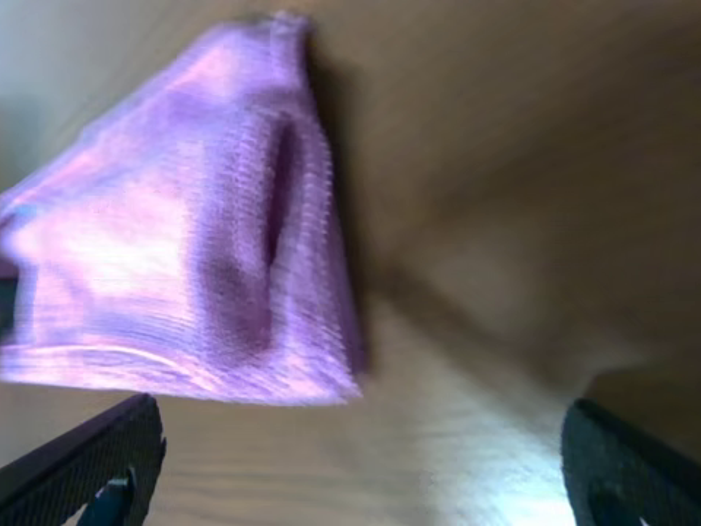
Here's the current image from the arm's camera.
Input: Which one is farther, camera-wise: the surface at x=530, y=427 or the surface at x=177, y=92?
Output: Of the surface at x=530, y=427 and the surface at x=177, y=92, the camera is farther from the surface at x=177, y=92.
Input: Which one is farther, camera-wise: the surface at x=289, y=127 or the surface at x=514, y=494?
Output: Of the surface at x=289, y=127 and the surface at x=514, y=494, the camera is farther from the surface at x=289, y=127.
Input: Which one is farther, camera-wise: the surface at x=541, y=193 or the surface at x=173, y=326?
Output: Of the surface at x=541, y=193 and the surface at x=173, y=326, the camera is farther from the surface at x=173, y=326.
